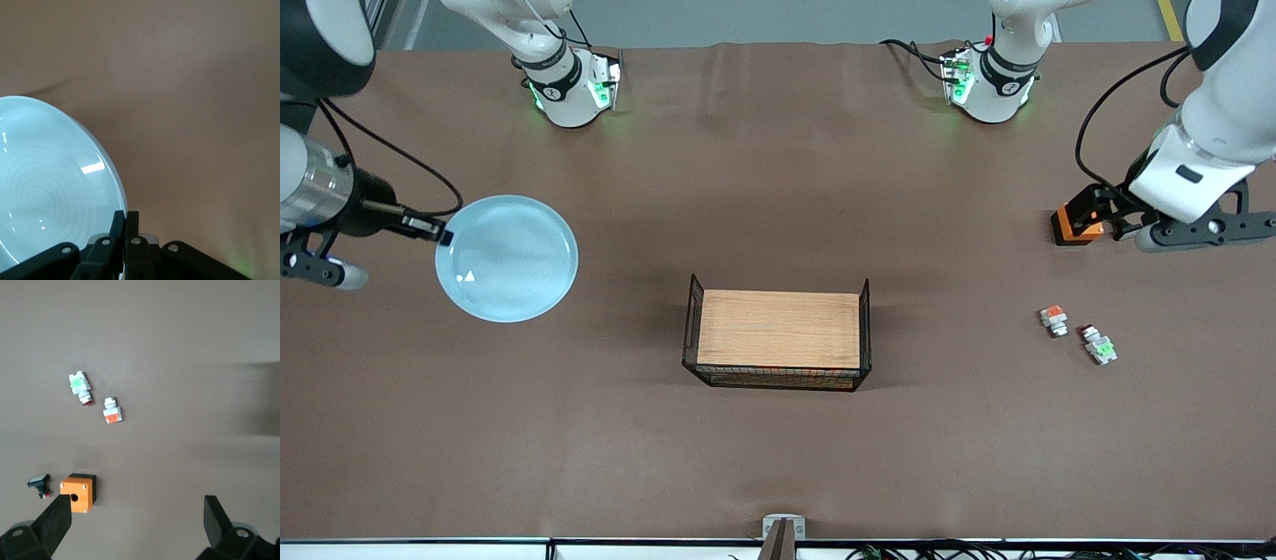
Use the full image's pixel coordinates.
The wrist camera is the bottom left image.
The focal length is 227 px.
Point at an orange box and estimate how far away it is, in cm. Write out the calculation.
Location: (78, 491)
Endpoints: (77, 512), (78, 473)
Span in the image = sqrt((78 - 77)^2 + (512 - 473)^2) = 39 px
Actual span ≈ 9.8 cm
Distance from the camera = focal length * actual span / span in the image = 227 * 9.8 / 39 = 57.0 cm
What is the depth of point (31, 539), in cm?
9.9
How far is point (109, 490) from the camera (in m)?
0.618
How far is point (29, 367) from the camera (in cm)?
58.4
